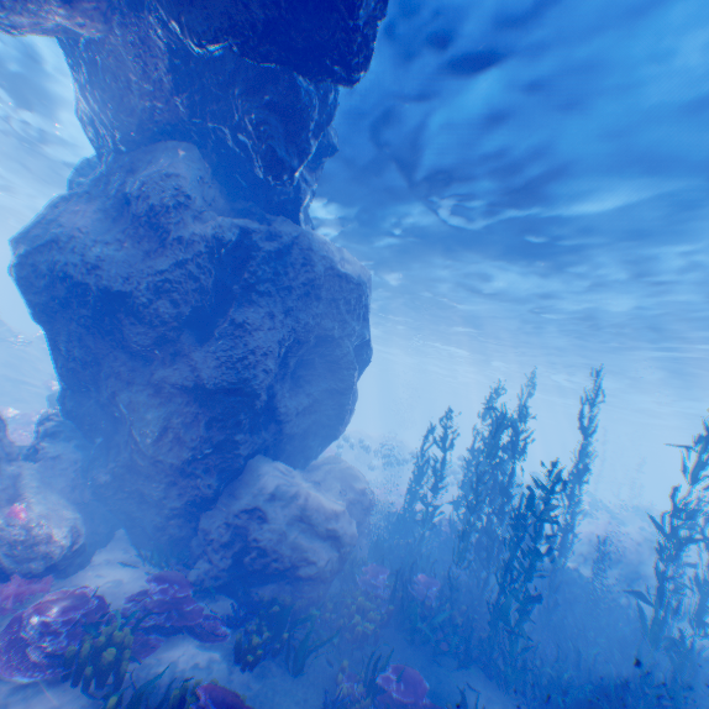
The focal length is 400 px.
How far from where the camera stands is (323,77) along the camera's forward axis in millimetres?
7209

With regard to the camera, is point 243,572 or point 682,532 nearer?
point 243,572

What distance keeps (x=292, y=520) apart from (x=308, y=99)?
9.57 m

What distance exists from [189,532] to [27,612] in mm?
3922

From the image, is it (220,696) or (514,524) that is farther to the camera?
(514,524)

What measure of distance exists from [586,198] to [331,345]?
8.45 m

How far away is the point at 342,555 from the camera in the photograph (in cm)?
1013

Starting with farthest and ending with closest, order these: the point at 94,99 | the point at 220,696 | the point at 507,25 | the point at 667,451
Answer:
the point at 667,451 > the point at 94,99 > the point at 507,25 > the point at 220,696

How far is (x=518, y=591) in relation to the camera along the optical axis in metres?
9.12

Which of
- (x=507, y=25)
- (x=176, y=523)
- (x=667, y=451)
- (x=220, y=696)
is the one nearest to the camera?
(x=220, y=696)

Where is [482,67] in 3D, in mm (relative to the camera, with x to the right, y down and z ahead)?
(2604, -5846, 7955)

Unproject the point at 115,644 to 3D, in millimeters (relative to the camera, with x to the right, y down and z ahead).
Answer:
(-3997, 4844, 6706)

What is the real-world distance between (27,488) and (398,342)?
37.1 meters

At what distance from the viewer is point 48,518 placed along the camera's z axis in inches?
333

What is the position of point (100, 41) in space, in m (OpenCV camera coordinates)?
(-4.96, -6.12, 7.71)

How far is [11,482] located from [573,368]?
34042 millimetres

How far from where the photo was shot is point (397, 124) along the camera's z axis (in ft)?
33.7

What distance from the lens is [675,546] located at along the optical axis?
373 inches

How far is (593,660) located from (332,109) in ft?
48.7

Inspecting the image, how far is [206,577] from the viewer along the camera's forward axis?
9.67 m

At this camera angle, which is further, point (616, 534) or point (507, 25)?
point (616, 534)

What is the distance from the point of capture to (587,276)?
15.5 m

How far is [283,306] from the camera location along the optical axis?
35.4 feet
